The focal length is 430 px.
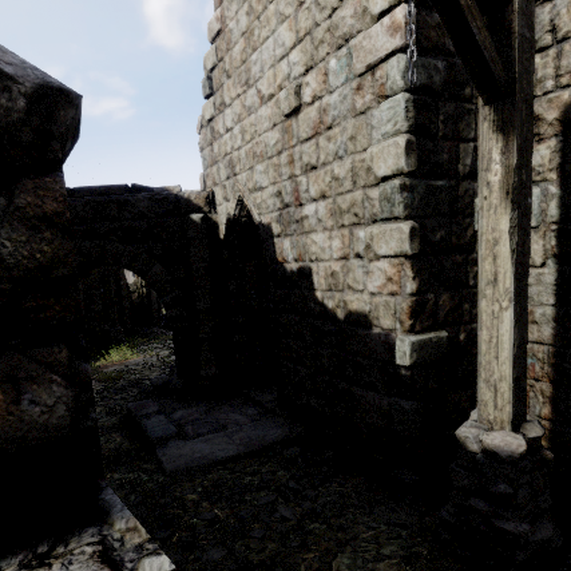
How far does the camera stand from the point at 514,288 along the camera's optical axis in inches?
141

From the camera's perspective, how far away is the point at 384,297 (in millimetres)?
5109

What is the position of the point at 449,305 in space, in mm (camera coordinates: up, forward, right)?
(-266, 5142, 1889)

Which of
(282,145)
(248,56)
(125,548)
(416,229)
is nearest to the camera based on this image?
(125,548)

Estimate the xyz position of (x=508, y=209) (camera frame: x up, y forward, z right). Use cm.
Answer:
(57, 358, 173)

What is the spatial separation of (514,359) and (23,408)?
3.62 m

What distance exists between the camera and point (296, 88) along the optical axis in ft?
20.3

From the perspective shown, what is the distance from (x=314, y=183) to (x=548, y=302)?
316cm

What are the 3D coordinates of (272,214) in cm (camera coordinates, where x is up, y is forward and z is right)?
(113, 722, -25)

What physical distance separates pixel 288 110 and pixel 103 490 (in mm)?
6006

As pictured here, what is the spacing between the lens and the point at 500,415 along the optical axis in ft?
12.2

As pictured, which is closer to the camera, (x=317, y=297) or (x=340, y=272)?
(x=340, y=272)

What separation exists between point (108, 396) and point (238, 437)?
19.6 feet

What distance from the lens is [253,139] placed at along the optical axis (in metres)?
7.54

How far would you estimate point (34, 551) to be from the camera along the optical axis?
3.24 ft

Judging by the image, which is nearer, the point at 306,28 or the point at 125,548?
the point at 125,548

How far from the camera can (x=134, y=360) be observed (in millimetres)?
17288

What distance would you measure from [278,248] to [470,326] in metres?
3.16

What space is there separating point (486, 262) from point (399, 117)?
6.14ft

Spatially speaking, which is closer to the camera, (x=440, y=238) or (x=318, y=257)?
(x=440, y=238)

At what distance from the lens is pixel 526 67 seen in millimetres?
3574

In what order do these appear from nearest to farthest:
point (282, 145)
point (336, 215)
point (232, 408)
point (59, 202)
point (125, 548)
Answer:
point (125, 548) → point (59, 202) → point (336, 215) → point (282, 145) → point (232, 408)

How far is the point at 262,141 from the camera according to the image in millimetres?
7264
